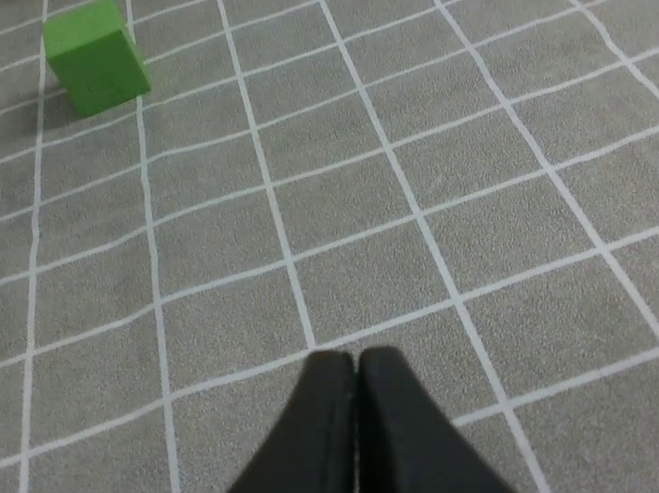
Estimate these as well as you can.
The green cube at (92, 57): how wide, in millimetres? Somewhere near 37 millimetres.
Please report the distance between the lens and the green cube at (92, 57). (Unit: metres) Close to 0.383 metres.
